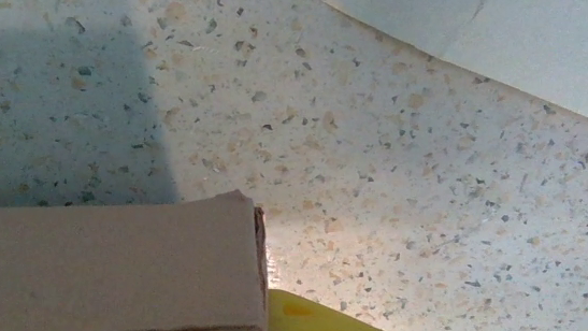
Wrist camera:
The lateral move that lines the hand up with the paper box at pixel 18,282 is 0.039 m left.
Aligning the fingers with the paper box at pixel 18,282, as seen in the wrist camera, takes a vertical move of 0.023 m up.
